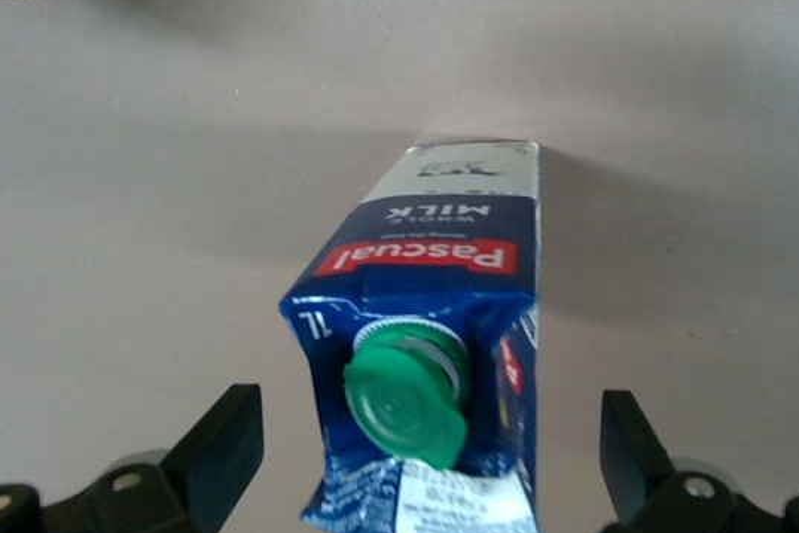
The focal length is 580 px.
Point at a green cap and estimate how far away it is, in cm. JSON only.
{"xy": [406, 374], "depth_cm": 13.6}
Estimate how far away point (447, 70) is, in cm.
31.5
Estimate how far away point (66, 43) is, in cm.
32.9
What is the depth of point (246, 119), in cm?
33.3
